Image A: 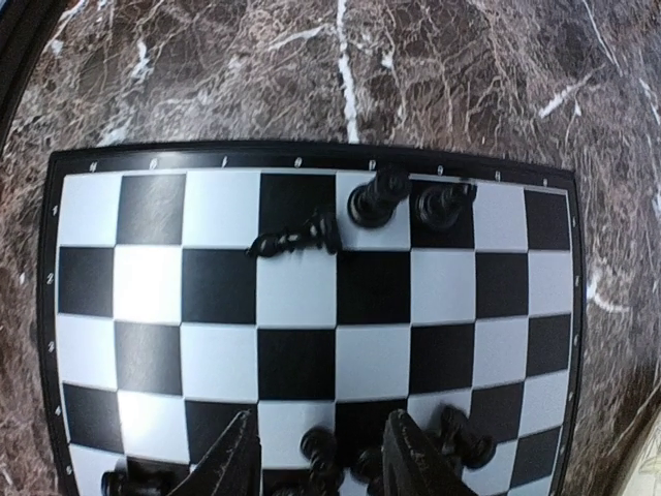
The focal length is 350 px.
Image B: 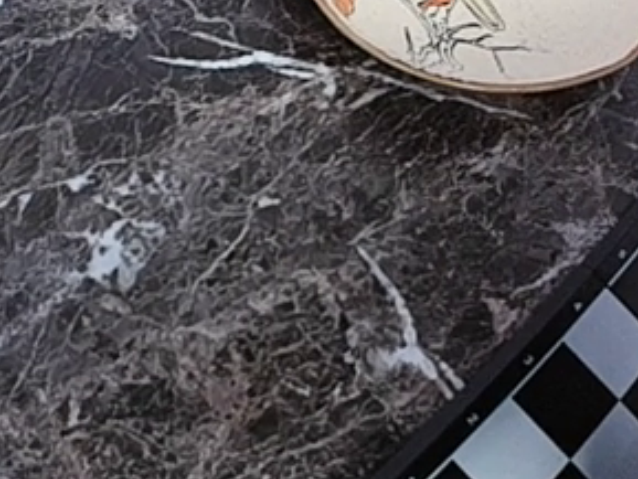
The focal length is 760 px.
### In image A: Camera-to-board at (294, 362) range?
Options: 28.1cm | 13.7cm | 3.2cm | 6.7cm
13.7cm

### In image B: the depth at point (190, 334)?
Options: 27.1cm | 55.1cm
27.1cm

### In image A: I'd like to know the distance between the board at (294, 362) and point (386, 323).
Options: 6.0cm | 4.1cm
4.1cm

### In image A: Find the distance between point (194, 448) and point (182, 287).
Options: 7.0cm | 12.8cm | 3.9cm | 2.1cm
7.0cm

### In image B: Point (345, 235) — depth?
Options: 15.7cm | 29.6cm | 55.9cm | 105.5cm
29.6cm

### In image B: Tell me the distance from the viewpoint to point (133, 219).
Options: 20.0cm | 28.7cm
28.7cm

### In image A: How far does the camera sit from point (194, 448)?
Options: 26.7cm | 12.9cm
12.9cm

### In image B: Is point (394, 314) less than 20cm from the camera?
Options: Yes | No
No

